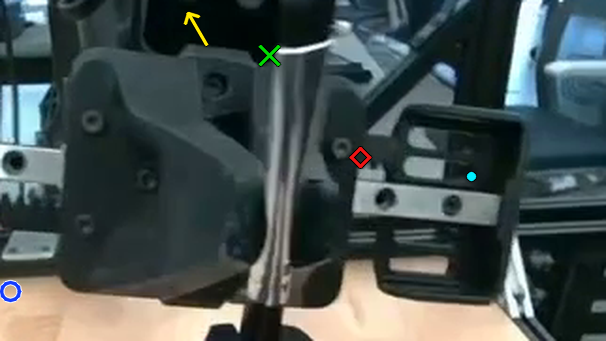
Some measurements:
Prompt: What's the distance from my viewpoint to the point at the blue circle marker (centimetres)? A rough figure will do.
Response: about 53 cm

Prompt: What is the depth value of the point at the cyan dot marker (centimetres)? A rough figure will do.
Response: about 20 cm

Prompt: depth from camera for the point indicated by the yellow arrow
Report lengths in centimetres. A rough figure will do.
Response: about 18 cm

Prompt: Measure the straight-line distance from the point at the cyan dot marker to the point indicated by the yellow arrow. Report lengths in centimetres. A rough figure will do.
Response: about 10 cm

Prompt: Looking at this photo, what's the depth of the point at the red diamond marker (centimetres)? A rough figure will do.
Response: about 18 cm

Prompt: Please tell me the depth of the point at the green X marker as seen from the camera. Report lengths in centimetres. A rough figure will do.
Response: about 19 cm

